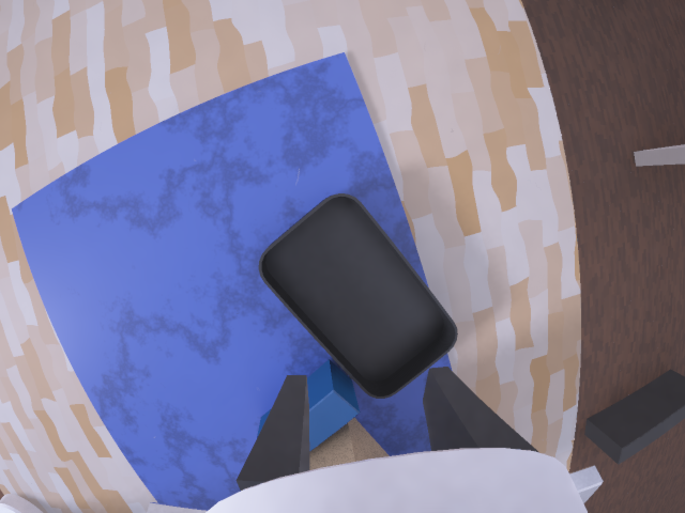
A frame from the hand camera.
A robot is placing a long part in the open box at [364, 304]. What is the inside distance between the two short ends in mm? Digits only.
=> 118
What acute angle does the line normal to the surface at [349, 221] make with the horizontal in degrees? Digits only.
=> 90
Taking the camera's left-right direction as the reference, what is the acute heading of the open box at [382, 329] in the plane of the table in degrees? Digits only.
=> 51
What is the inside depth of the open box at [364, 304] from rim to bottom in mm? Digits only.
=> 21
